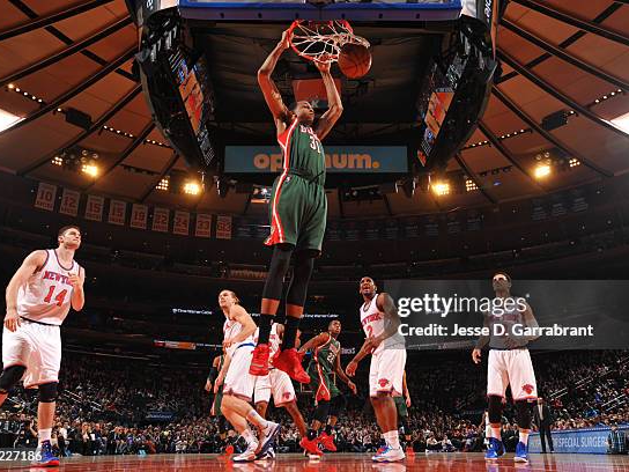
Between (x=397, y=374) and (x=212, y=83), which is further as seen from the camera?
(x=212, y=83)

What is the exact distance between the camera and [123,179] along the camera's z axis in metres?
23.2

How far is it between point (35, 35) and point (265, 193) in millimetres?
10344

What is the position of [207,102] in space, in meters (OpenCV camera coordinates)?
(-2.21, -2.76, 12.02)

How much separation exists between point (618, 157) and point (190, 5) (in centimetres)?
1838

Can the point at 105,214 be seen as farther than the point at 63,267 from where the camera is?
Yes

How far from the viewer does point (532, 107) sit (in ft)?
52.3

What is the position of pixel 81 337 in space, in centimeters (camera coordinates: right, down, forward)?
(-1136, 493, 2837)

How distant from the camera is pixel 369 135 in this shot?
1270 cm

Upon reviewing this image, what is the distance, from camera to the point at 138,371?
102 feet

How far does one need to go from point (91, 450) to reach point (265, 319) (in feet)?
50.1

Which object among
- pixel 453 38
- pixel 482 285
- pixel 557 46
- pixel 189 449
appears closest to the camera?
pixel 453 38

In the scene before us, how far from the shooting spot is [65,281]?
5814 millimetres

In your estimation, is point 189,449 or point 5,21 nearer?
point 5,21

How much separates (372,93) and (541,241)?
18126mm

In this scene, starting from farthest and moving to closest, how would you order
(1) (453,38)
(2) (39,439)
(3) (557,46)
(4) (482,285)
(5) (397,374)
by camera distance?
(4) (482,285) > (3) (557,46) > (1) (453,38) > (5) (397,374) > (2) (39,439)

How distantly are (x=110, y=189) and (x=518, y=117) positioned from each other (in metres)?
16.4

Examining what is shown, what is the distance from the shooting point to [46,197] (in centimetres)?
2411

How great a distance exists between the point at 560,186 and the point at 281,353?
22312 millimetres

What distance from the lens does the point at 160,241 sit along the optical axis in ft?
94.0

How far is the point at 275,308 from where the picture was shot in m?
4.35

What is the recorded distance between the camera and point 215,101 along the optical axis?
493 inches

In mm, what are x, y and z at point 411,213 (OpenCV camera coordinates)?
(4556, -1063, 27284)
